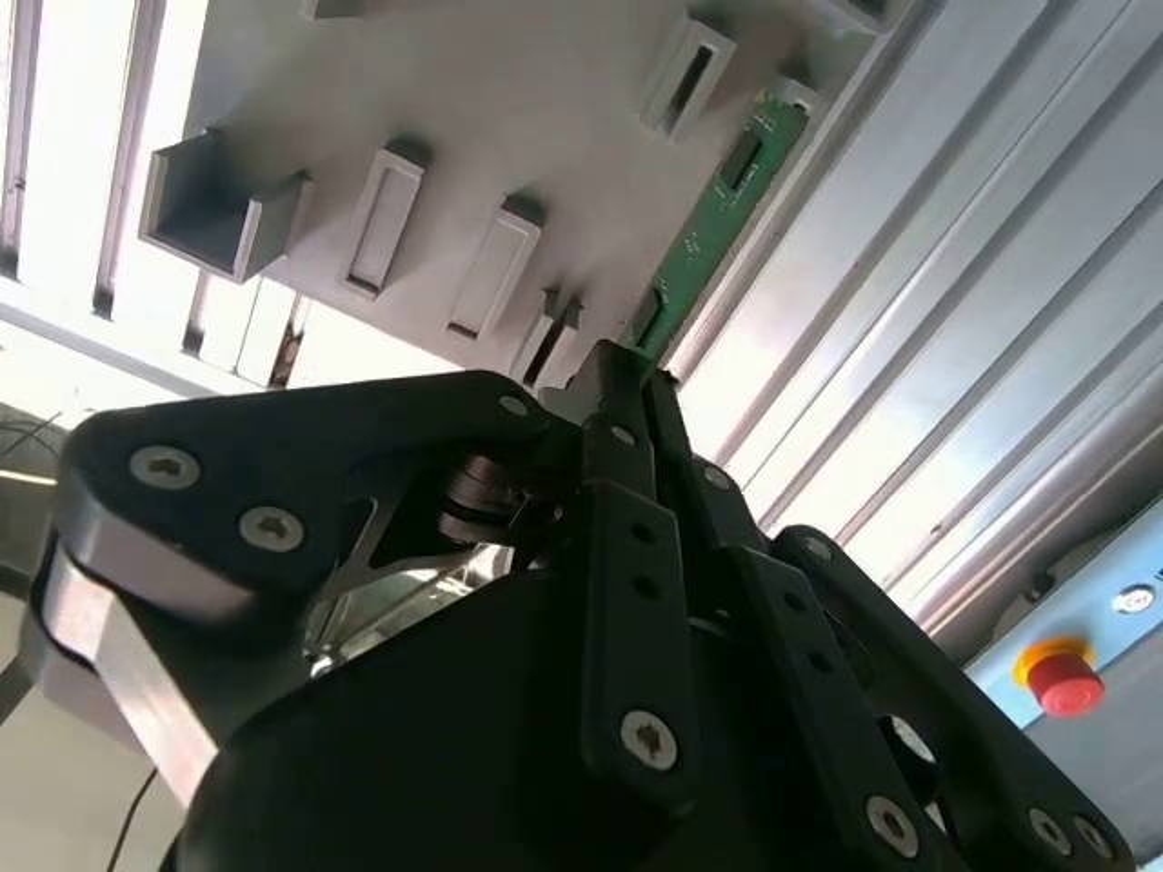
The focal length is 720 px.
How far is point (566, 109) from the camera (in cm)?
25.6
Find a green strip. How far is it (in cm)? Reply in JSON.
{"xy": [776, 122], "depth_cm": 14.9}
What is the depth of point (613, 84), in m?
0.251
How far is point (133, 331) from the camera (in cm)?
31.8
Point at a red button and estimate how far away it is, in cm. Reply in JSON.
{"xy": [1067, 689], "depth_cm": 32.7}
